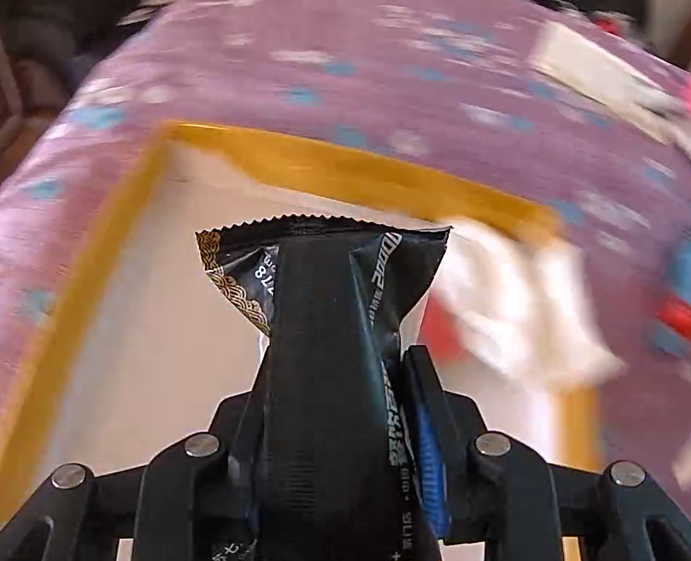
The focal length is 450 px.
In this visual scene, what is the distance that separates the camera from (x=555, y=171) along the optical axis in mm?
325

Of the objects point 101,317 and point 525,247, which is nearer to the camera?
point 101,317

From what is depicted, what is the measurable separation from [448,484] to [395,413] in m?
0.02

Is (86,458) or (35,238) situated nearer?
(86,458)

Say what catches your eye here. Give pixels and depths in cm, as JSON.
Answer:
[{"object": "black packet", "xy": [335, 335], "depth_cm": 9.5}, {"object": "yellow tray", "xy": [320, 167], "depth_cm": 23.8}]

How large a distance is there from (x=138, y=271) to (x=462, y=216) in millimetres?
176

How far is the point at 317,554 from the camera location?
6.8 cm

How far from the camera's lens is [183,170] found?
0.785 ft

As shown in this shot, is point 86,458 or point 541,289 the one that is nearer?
point 86,458

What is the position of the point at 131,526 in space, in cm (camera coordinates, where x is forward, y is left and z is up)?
(6.5, 3.8, -4.5)

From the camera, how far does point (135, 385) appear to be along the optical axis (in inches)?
7.09

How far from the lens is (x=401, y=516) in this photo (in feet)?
0.24

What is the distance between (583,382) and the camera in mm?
179

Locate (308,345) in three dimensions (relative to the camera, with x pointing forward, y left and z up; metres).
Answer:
(0.092, 0.008, -0.013)

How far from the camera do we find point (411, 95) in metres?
0.34

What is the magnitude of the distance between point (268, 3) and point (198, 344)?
14.89 inches

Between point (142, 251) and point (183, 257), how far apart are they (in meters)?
0.02

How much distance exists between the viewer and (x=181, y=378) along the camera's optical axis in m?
0.19
